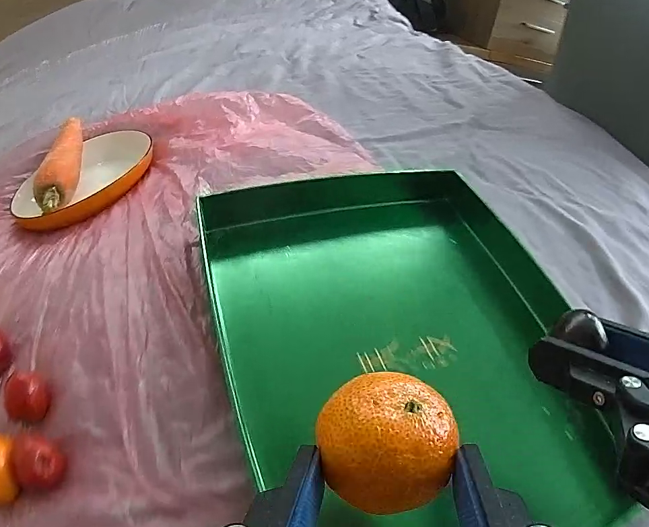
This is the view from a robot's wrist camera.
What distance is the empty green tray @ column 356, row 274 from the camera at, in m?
Around 0.289 m.
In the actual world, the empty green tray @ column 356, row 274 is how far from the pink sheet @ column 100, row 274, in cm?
Around 18.9 cm.
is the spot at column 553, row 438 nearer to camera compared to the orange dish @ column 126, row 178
Yep.
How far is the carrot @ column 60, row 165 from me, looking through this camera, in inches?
Around 13.6 in.
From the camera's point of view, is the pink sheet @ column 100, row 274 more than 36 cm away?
Nope.
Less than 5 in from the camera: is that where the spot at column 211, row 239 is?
Nope.
